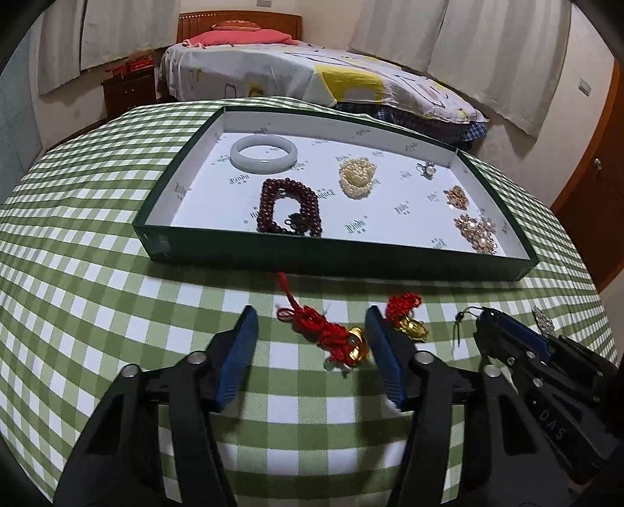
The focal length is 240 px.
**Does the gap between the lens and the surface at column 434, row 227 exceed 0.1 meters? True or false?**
True.

